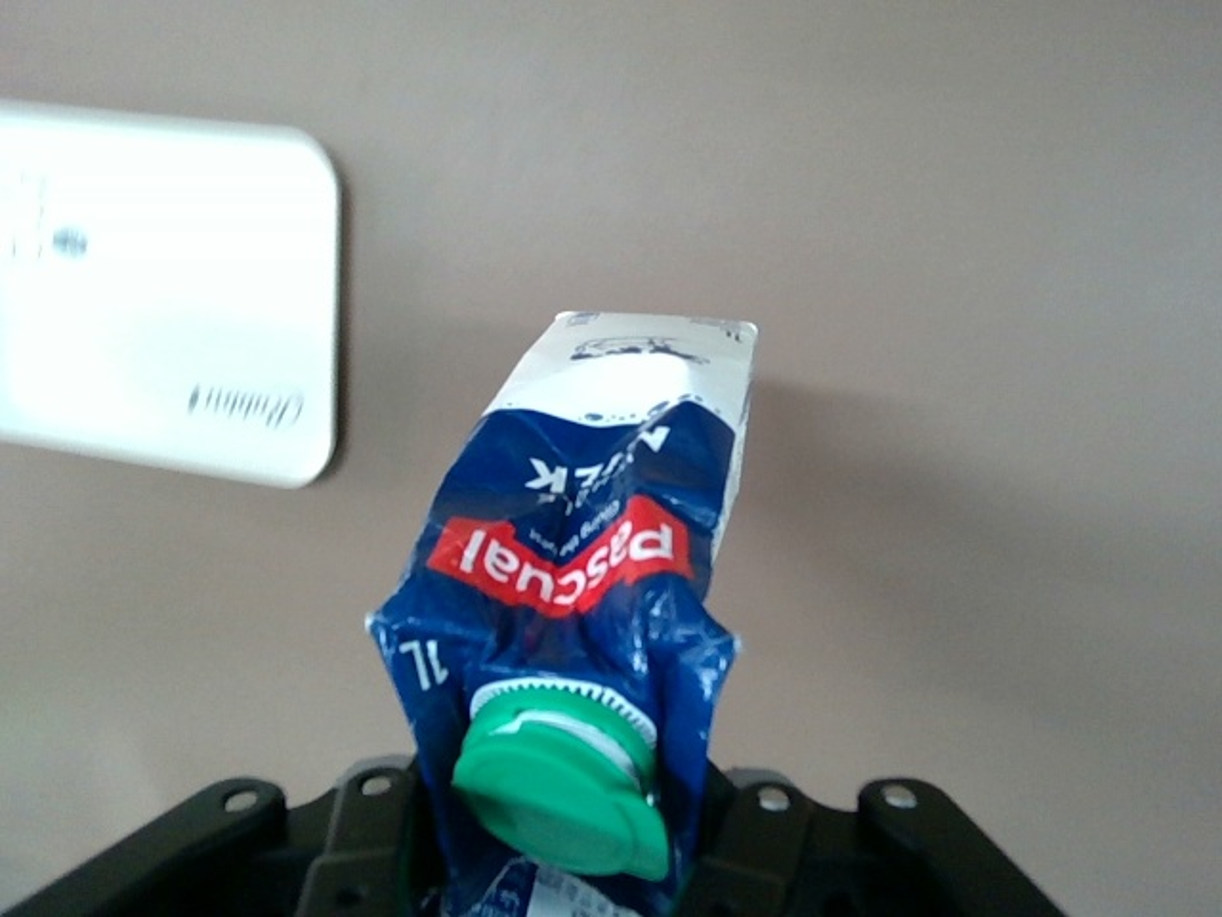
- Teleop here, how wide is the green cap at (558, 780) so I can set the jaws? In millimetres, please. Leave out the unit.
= 30
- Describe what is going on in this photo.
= A black gripper is holding a crumpled Pascual carton that appears upside down in the view. A pale, rounded-corner object with dark cursive lettering is partly visible on the left. The background is a plain brownish-grey surface.
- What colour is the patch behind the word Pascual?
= Red
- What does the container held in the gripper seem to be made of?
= Coated cardboard
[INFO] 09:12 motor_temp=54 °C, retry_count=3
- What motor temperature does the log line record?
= The log line records a motor temperature of 54 °C.
